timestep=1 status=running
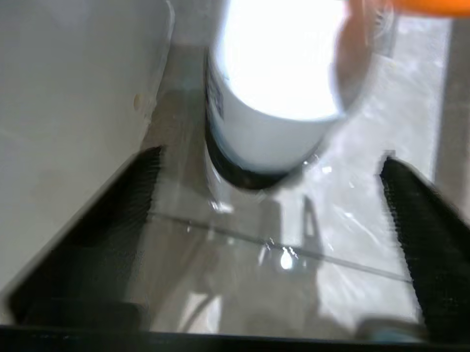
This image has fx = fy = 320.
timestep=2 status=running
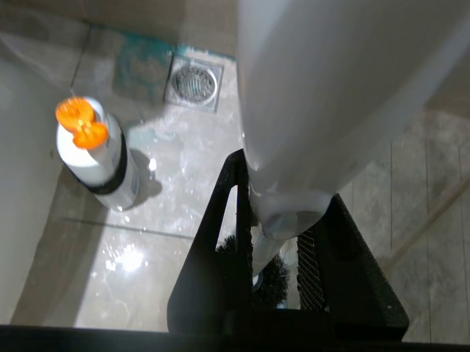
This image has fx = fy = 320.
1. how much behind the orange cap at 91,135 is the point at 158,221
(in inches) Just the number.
10.0
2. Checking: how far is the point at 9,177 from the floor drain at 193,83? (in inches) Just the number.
13.5
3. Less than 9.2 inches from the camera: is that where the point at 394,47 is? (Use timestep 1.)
no
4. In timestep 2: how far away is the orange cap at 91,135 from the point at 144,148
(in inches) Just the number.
11.2
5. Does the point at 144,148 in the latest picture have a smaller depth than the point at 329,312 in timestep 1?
no
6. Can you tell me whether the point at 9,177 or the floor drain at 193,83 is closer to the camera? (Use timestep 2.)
point at 9,177
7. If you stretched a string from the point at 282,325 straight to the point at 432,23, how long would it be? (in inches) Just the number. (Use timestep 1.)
14.6
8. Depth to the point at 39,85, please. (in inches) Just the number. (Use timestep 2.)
17.2
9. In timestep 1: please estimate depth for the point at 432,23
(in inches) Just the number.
14.1
